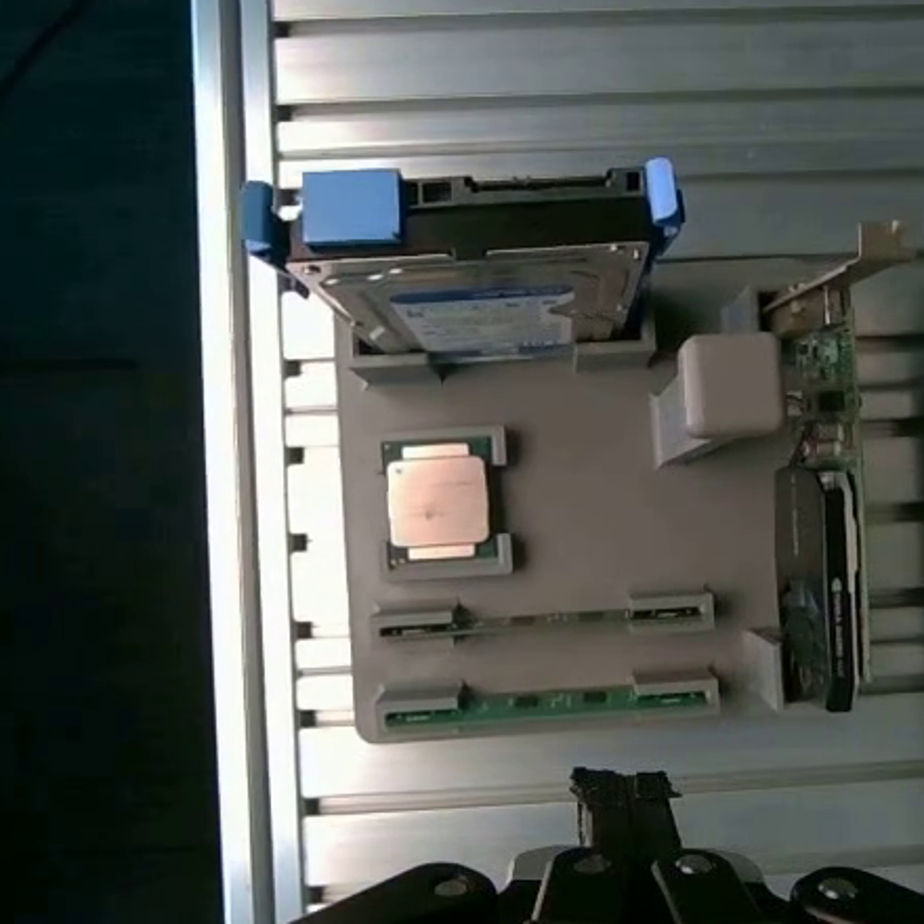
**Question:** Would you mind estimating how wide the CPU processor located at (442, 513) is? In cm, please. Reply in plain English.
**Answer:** 4.5 centimeters

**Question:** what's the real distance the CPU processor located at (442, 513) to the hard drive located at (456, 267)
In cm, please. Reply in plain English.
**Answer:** ~14.4 centimeters

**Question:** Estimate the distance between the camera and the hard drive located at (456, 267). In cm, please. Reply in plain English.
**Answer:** About 23.5 centimeters.

